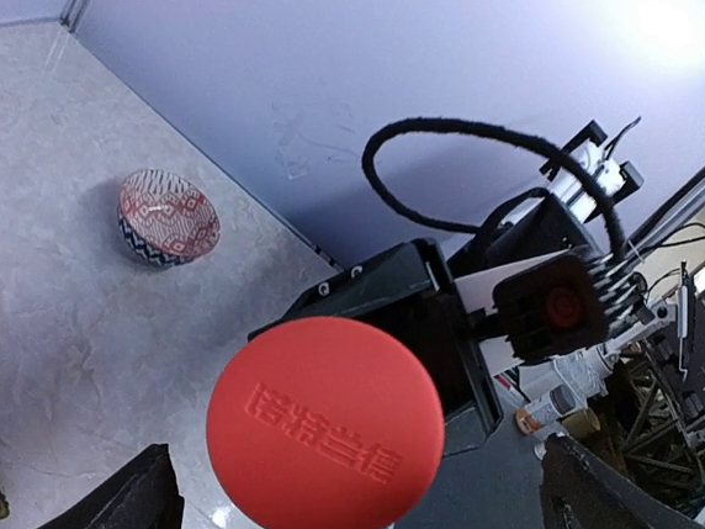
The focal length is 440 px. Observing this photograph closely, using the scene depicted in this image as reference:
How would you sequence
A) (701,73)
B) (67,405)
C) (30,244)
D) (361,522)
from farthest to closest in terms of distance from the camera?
(701,73), (30,244), (67,405), (361,522)

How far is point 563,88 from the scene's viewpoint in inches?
21.84

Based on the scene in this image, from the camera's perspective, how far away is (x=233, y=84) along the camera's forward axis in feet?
2.115

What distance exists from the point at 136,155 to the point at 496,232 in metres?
0.462

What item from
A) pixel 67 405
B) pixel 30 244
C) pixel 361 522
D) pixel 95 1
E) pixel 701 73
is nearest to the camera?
pixel 361 522

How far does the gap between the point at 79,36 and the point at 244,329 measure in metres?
0.673

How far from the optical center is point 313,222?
734mm

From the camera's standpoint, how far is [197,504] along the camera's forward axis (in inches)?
11.79

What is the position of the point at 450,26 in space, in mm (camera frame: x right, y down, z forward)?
(140, -339, 548)

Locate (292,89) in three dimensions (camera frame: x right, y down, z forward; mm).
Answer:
(-93, -270, 633)

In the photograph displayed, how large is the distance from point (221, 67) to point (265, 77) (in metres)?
0.080

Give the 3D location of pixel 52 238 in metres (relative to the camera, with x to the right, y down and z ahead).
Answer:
(-0.290, -0.023, 0.352)

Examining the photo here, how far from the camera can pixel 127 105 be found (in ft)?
1.833

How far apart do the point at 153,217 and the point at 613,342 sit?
1283mm

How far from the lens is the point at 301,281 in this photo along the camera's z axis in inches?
23.19

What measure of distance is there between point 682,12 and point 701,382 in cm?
366.8

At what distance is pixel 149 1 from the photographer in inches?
23.38

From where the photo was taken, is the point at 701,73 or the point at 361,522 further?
the point at 701,73

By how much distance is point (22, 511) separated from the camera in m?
0.200

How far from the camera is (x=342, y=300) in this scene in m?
0.161

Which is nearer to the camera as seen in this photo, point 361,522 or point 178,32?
point 361,522

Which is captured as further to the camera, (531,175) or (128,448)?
(531,175)

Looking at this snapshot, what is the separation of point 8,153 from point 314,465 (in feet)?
1.586
